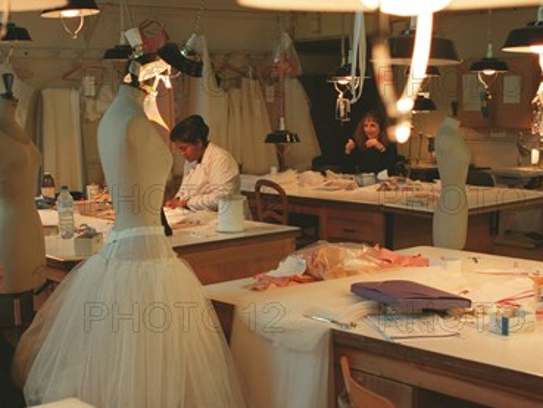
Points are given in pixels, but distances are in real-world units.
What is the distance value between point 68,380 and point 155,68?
1.36 m

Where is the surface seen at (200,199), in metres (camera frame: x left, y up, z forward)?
(0.47, 0.03, 5.94)

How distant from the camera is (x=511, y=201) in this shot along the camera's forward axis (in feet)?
20.4

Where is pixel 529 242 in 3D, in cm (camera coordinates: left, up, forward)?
(-227, -34, 797)

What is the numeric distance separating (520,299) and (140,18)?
21.3ft

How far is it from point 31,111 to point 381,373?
6.13 meters

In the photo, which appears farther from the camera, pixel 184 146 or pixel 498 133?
pixel 498 133

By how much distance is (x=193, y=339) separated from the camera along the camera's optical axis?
3.35 m

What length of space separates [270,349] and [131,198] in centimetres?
78

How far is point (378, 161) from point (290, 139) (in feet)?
4.30

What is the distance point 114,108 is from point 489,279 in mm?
1606

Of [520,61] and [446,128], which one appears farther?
[520,61]

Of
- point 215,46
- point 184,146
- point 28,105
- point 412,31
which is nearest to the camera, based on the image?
point 412,31

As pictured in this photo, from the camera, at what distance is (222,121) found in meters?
9.40

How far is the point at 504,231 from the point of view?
7.90 m

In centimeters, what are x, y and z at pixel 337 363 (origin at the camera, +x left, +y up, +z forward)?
(-22, -52, 291)

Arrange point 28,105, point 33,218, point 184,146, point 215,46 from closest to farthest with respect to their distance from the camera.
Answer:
point 33,218
point 184,146
point 28,105
point 215,46

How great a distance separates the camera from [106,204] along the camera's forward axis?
605 centimetres

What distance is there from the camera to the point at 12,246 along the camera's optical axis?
13.7ft

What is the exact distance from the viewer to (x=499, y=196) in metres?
6.42

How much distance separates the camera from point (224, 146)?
9.47 meters

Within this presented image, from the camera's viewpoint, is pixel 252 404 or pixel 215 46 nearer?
pixel 252 404

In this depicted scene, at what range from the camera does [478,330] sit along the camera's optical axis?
9.11 ft
